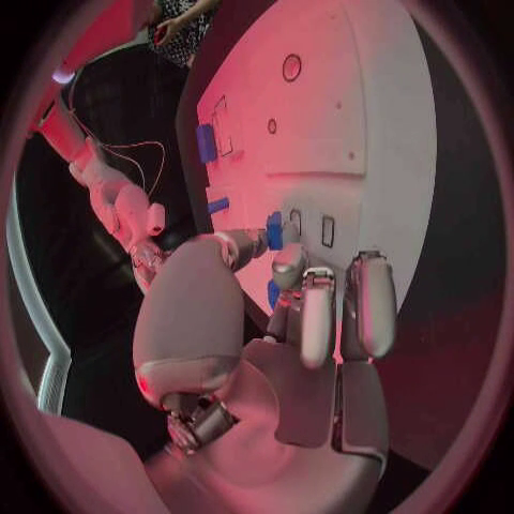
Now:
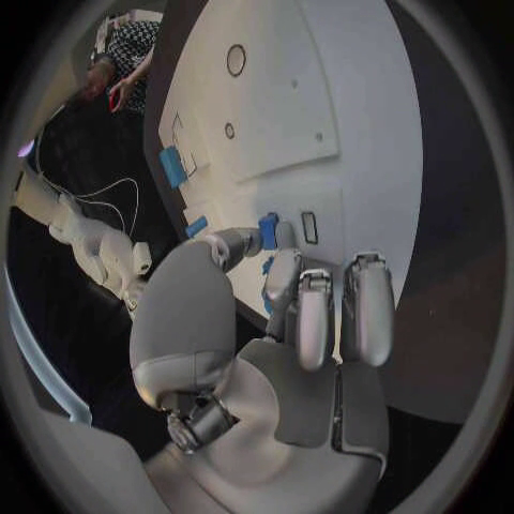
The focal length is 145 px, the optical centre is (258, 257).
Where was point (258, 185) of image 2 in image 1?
[288, 183]
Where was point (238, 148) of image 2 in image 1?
[277, 144]
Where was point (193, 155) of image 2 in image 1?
[231, 139]
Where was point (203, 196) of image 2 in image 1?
[231, 179]
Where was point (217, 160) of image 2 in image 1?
[254, 149]
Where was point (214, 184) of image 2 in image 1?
[245, 171]
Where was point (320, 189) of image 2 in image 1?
[343, 200]
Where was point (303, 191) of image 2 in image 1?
[328, 197]
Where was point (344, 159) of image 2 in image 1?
[368, 179]
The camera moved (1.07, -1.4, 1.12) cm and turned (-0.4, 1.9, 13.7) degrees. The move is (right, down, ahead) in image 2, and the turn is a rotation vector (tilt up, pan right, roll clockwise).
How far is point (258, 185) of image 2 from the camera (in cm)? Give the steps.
In image 1: (288, 183)
Lens distortion: too large to triangulate
Depth ≈ 13.1 cm
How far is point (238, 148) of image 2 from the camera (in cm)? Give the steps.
In image 1: (277, 144)
Lens distortion: too large to triangulate
Depth ≈ 11.8 cm
